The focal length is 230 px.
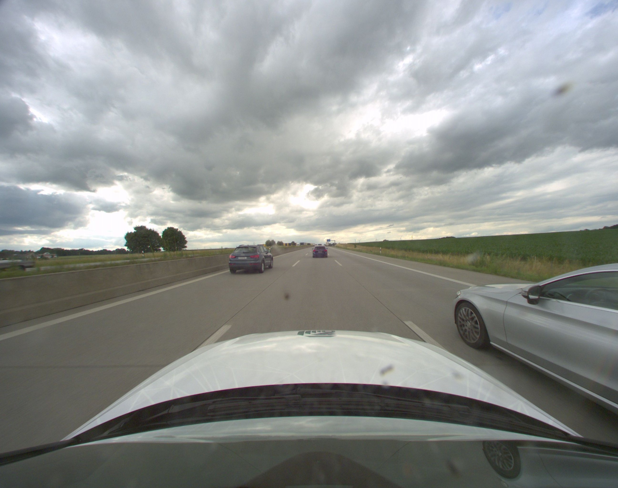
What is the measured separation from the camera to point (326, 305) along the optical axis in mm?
5744

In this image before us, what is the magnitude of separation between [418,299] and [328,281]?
389 cm

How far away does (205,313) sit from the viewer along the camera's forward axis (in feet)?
17.0

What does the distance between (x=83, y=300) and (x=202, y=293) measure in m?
2.81

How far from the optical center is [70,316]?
5080 millimetres

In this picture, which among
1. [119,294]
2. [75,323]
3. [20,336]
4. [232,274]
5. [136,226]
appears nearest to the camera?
[20,336]

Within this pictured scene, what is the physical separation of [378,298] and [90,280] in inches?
313

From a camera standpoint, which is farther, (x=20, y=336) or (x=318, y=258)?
(x=318, y=258)

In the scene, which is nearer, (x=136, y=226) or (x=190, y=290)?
(x=190, y=290)

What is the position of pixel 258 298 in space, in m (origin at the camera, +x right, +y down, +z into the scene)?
(-1.56, 1.58, 6.56)

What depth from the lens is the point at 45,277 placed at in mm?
5343

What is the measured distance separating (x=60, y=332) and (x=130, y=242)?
183 feet

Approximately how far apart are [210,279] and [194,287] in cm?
183

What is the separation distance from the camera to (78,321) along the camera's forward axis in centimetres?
471

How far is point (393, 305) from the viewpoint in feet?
18.4

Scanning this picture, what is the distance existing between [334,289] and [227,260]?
16.6ft

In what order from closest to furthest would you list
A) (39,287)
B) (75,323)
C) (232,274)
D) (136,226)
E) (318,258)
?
1. (75,323)
2. (39,287)
3. (232,274)
4. (318,258)
5. (136,226)

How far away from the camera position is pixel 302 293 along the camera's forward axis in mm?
7140

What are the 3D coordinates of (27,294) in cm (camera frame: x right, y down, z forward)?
(-613, 110, 495)

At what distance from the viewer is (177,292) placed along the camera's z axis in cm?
775

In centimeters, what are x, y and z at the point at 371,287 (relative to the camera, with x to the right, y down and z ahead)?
(204, 154, 806)

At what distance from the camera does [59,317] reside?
5.01 meters

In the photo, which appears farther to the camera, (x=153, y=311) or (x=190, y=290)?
(x=190, y=290)
